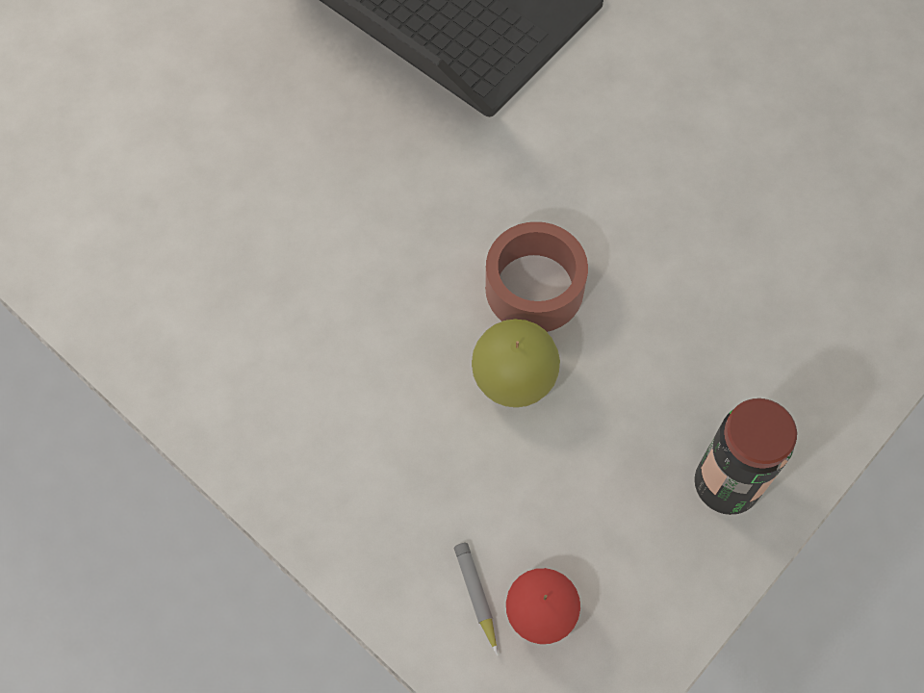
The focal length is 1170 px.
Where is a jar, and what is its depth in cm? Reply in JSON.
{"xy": [745, 455], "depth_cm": 95.5}
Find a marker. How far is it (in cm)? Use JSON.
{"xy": [475, 591], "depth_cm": 104.7}
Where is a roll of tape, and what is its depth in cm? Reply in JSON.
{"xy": [537, 244], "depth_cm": 118.0}
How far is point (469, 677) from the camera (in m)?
1.031
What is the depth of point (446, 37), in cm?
129.8
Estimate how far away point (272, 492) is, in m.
1.101
